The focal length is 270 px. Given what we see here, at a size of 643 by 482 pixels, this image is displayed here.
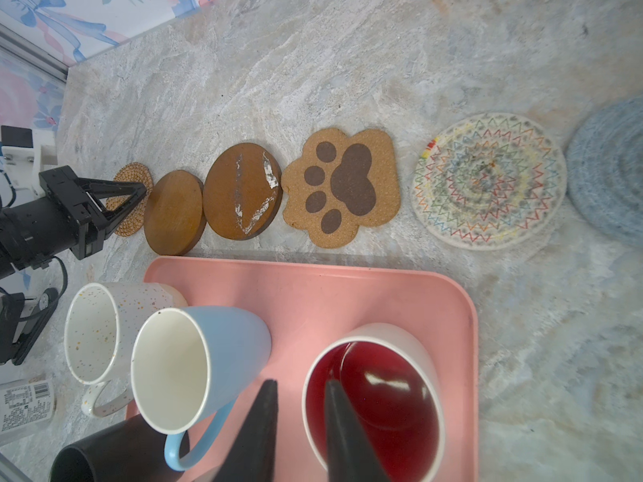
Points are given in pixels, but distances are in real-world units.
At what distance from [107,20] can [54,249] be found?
0.421 meters

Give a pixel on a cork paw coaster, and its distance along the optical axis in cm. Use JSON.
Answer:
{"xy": [342, 186], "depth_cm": 27.9}

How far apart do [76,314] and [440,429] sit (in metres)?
0.346

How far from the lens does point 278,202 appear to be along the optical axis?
0.303m

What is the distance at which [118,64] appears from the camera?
47.2 cm

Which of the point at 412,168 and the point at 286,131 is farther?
the point at 286,131

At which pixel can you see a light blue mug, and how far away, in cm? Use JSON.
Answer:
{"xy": [227, 333], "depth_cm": 21.2}

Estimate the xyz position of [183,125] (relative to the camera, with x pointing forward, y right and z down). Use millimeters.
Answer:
(386, -205, -159)

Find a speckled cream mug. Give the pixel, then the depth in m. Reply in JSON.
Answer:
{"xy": [101, 329], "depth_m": 0.290}

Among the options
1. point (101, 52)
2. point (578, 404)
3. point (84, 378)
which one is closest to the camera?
point (578, 404)

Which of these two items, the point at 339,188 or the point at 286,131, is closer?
the point at 339,188

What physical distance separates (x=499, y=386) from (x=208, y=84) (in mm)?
463

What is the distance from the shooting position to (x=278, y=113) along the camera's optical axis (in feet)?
1.072

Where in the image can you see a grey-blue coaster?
(640,166)

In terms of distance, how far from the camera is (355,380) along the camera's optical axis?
239mm

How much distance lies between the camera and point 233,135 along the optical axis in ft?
1.148

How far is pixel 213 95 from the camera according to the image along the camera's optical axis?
374 mm

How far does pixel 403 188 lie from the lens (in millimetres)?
261

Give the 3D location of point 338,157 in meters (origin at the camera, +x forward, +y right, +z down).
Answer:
(0.286, 0.016, -0.082)

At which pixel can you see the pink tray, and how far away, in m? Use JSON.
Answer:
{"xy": [311, 291], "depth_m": 0.274}

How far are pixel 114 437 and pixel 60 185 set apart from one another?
24.5 centimetres

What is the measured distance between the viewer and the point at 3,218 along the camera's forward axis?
24.2 centimetres

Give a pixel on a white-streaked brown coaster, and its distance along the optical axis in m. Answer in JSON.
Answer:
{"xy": [242, 190], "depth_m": 0.318}
